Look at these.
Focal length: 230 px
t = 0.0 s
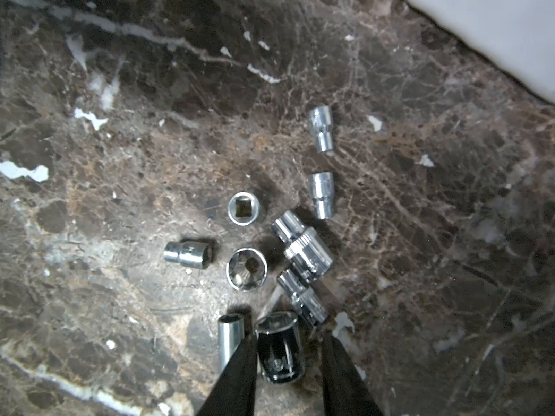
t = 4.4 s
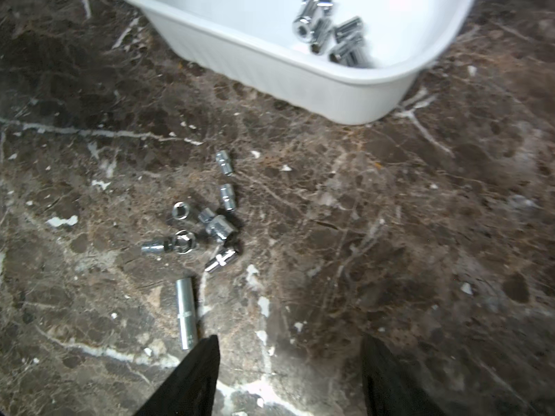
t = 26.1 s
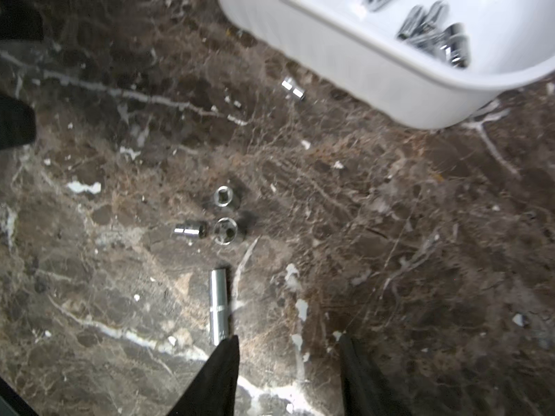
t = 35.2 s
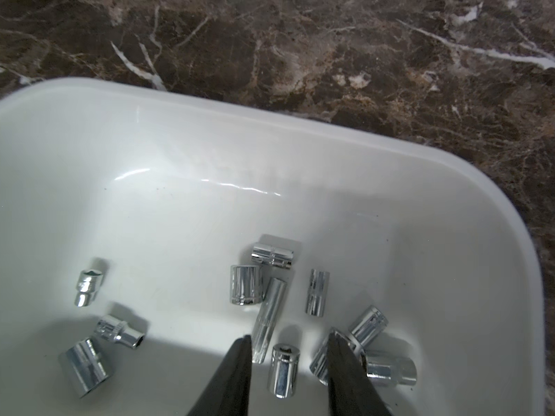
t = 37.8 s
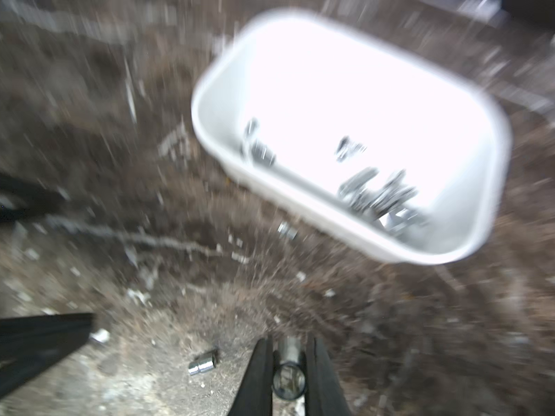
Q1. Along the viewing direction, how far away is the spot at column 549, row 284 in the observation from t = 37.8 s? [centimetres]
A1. 20.3

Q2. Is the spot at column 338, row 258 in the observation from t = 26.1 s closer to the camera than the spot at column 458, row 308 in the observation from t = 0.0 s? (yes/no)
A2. No.

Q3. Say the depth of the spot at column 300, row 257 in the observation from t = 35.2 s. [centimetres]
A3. 14.7

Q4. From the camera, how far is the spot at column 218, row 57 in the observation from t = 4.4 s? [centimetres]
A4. 17.9

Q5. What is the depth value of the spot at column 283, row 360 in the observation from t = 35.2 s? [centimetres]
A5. 13.3

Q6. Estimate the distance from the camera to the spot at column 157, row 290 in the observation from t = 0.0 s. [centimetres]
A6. 11.6

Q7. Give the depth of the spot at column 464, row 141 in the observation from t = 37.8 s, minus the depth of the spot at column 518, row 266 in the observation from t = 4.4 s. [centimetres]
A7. 7.3

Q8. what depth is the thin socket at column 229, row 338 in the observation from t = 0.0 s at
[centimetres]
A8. 10.0

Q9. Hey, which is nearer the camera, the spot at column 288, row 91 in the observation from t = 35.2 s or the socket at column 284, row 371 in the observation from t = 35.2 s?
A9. socket at column 284, row 371 in the observation from t = 35.2 s

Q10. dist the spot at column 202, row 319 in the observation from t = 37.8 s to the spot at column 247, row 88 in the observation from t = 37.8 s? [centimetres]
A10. 21.3

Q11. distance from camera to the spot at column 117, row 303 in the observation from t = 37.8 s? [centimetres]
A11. 20.2

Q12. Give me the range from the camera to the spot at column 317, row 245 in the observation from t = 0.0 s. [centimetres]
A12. 9.6

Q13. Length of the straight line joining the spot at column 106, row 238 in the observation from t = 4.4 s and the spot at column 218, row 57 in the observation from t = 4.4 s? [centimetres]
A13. 16.4

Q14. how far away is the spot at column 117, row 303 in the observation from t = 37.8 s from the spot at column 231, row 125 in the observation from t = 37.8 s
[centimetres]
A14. 18.5

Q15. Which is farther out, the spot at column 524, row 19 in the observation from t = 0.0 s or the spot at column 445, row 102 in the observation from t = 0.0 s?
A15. spot at column 445, row 102 in the observation from t = 0.0 s

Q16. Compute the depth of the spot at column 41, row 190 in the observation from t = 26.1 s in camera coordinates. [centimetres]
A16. 20.0

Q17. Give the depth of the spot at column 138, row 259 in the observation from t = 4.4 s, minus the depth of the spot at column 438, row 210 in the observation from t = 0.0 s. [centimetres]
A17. 8.9

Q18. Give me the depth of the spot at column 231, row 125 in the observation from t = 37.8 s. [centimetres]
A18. 24.8

